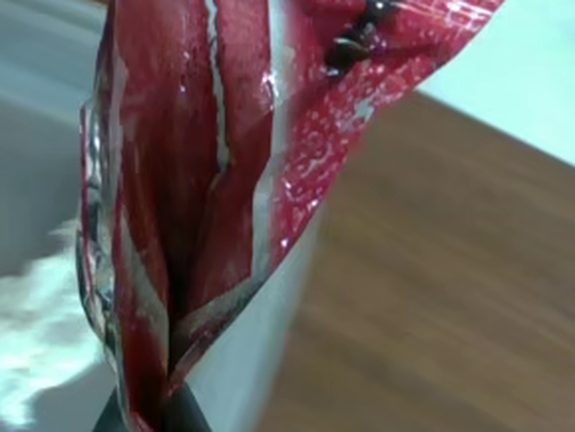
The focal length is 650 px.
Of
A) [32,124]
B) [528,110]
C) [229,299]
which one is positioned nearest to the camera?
[229,299]

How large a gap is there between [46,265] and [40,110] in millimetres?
88

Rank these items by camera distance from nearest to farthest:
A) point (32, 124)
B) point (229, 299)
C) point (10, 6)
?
point (229, 299)
point (10, 6)
point (32, 124)

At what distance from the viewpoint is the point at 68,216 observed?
1.073 feet

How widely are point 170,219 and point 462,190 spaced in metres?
0.325

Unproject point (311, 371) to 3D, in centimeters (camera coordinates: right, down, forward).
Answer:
(1.1, 7.8, 34.1)

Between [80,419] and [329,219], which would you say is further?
[329,219]

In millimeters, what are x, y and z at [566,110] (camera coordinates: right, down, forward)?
(139, -55, 359)

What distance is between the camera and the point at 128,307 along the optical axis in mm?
79

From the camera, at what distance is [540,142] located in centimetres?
39.5

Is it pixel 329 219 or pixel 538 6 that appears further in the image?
pixel 329 219

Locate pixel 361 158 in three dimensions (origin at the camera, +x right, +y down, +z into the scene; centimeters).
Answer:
(4.0, -3.3, 38.0)

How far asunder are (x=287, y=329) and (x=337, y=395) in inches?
1.57

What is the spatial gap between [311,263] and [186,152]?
278mm

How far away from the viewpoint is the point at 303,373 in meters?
0.339

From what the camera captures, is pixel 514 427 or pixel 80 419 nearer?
pixel 80 419

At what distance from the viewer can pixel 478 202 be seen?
1.272 feet

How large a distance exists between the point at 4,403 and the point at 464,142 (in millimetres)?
288

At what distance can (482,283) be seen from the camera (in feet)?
1.228

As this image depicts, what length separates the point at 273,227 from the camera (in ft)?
0.271

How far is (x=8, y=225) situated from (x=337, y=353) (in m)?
0.182

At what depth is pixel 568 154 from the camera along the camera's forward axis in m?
0.393

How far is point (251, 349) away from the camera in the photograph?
33.6 cm
